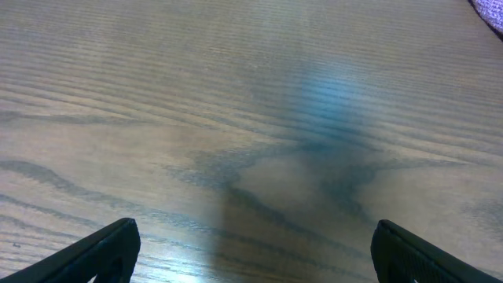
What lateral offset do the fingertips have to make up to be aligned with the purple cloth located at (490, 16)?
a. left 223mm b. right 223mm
b
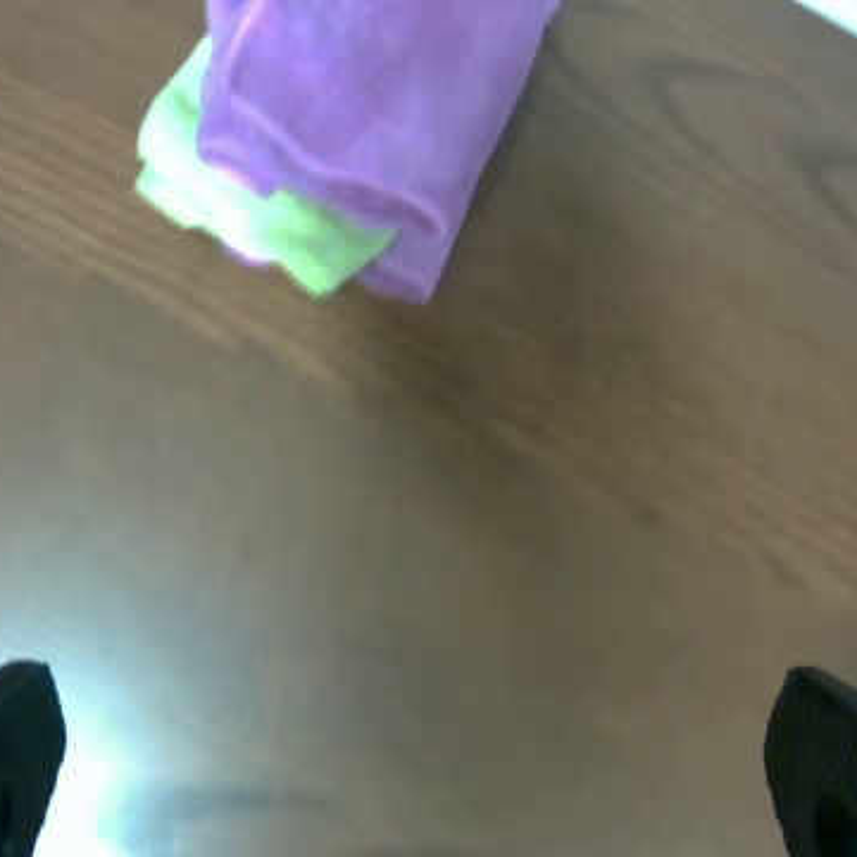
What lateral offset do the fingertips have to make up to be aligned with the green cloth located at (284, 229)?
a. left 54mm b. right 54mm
a
